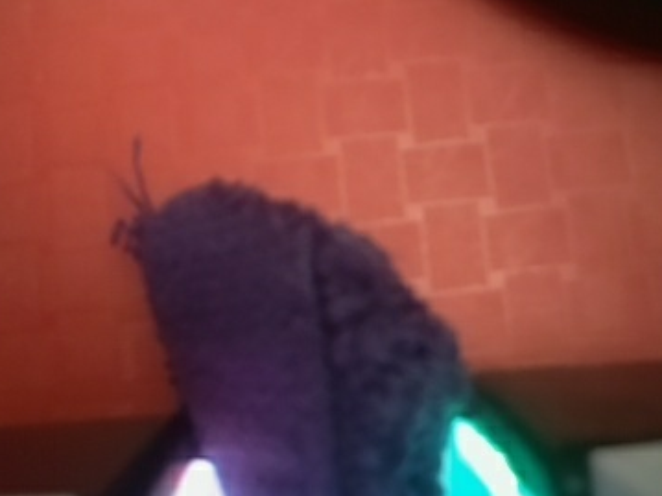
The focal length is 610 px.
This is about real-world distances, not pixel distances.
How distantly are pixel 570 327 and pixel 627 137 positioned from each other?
23mm

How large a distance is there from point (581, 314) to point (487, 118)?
0.94 inches

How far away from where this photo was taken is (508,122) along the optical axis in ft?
0.221

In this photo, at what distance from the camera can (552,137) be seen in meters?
0.067

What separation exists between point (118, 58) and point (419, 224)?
38 millimetres

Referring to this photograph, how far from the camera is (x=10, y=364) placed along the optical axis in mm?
64

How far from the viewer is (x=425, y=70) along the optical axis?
68 mm

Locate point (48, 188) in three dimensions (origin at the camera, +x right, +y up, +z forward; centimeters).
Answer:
(-3.1, 0.6, 6.6)

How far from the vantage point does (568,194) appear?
0.067m

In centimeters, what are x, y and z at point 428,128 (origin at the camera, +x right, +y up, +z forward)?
(1.1, 1.3, 6.7)

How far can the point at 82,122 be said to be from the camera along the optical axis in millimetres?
66

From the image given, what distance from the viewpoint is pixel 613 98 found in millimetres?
68

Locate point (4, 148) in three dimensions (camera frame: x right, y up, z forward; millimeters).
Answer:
(-36, 11, 66)

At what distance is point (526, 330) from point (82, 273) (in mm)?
48

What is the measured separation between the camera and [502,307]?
2.58 inches

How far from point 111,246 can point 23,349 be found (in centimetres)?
1.4

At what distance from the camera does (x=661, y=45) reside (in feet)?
0.225
